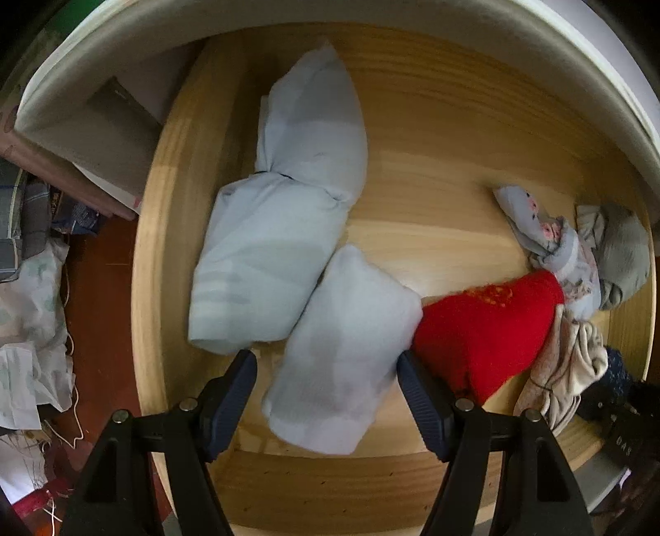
What's the depth of the point at (185, 380) in this frame, in meters? Number only. -> 0.094
Which is at less depth: the point at (472, 212) or the point at (184, 167)? -> point at (184, 167)
How far away from the viewer does the point at (303, 318) sit, in meters? Number only. -> 0.110
Say the depth of the point at (145, 377). I need it in meters. Number only. -> 0.073
